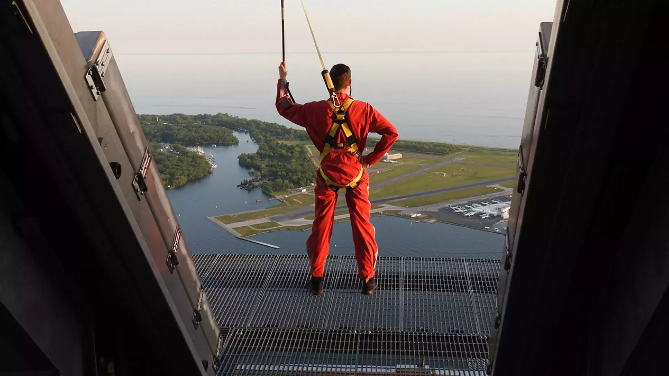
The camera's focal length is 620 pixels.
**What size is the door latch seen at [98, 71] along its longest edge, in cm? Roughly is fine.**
29 centimeters.

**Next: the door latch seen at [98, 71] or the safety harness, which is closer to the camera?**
The door latch.

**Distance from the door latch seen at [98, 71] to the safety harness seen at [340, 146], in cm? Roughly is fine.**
218 centimeters.

